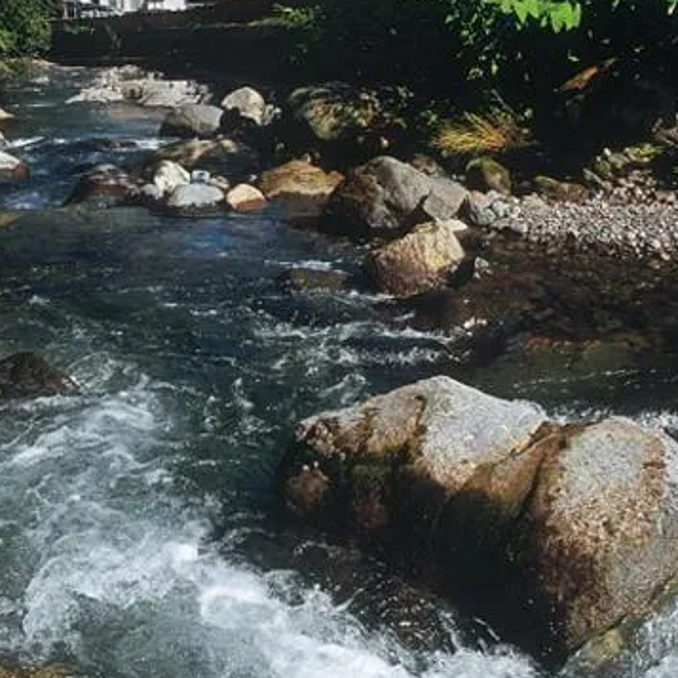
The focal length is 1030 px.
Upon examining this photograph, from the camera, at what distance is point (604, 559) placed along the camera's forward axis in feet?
19.7

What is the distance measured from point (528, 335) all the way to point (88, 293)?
17.0ft

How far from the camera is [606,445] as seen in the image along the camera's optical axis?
6469 mm

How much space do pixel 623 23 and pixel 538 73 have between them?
5.70 feet

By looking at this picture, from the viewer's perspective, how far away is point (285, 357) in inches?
407

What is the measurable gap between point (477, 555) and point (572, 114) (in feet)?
38.5

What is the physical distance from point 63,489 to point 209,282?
519 centimetres

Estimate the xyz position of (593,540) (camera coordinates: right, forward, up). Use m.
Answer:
(1.47, 6.01, -1.16)

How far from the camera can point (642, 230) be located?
44.1 feet

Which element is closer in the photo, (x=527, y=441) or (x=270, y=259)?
(x=527, y=441)

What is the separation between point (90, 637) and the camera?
6227 millimetres

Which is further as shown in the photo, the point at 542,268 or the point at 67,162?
the point at 67,162

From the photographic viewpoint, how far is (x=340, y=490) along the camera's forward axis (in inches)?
279

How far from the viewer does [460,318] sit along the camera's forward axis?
11.1 metres

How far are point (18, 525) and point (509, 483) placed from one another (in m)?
3.52

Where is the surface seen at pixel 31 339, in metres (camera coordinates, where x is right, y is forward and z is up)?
(-3.24, 10.73, 0.00)

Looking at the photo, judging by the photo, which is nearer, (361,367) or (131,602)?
(131,602)

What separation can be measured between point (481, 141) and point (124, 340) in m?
8.07

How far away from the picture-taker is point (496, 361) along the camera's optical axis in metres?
10.1

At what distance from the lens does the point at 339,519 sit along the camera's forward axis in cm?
709

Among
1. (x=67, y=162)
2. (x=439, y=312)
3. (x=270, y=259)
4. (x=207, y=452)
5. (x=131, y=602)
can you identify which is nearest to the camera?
(x=131, y=602)

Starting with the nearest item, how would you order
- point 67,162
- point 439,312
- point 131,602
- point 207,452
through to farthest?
1. point 131,602
2. point 207,452
3. point 439,312
4. point 67,162

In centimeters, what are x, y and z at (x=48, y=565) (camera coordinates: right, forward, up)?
(-196, 693, -152)
